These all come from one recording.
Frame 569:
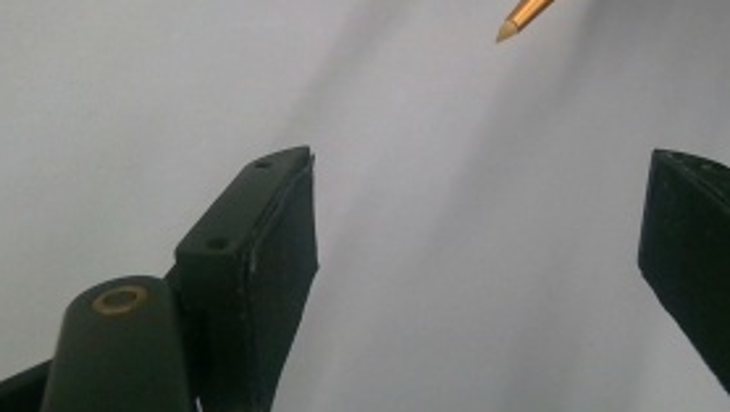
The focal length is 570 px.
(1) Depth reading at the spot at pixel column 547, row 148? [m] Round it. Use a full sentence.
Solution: The distance from the camera to the spot at pixel column 547, row 148 is 0.20 m.
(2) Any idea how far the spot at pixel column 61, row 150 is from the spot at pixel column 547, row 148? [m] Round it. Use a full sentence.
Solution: The real-world distance between the spot at pixel column 61, row 150 and the spot at pixel column 547, row 148 is approximately 0.15 m.
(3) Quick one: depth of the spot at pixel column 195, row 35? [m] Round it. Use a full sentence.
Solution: The estimated depth of the spot at pixel column 195, row 35 from the camera is 0.18 m.
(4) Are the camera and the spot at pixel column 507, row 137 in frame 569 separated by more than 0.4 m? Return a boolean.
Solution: false
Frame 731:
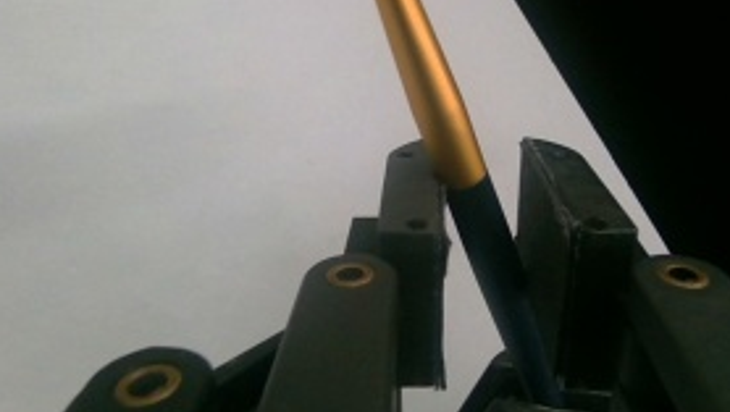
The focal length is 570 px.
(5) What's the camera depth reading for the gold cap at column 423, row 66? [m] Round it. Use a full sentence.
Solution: In this image, the depth of the gold cap at column 423, row 66 is roughly 0.09 m.
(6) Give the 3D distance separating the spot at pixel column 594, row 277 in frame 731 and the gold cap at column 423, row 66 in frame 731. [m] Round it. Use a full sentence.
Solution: The vector from the spot at pixel column 594, row 277 in frame 731 to the gold cap at column 423, row 66 in frame 731 has a length of 0.04 m.
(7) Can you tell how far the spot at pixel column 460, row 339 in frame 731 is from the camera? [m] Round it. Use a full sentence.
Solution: Measured from the camera, the spot at pixel column 460, row 339 in frame 731 is 0.25 m away.
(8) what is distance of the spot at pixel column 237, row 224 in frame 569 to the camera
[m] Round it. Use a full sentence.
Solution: The estimated depth of the spot at pixel column 237, row 224 in frame 569 from the camera is 0.08 m.
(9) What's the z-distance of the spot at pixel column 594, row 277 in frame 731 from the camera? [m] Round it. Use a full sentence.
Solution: From the lens, the spot at pixel column 594, row 277 in frame 731 is about 0.08 m away.
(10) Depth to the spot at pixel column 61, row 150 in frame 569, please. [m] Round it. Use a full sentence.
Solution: The picture puts the spot at pixel column 61, row 150 in frame 569 at a depth of 0.16 m.
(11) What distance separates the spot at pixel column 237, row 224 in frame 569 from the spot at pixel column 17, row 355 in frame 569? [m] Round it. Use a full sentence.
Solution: The direct distance between the spot at pixel column 237, row 224 in frame 569 and the spot at pixel column 17, row 355 in frame 569 works out to 0.10 m.
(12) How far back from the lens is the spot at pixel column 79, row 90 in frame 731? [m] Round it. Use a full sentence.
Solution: In camera coordinates, the spot at pixel column 79, row 90 in frame 731 has a depth of 0.18 m.
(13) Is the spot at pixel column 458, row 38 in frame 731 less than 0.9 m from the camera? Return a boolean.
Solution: true
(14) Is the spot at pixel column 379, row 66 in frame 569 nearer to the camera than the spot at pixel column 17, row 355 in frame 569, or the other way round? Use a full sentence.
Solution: Out of the spot at pixel column 17, row 355 in frame 569 and the spot at pixel column 379, row 66 in frame 569, closest to the camera is the spot at pixel column 17, row 355 in frame 569.
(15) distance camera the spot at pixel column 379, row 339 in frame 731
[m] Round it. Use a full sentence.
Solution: The spot at pixel column 379, row 339 in frame 731 lies at roughly 0.06 m from the camera.
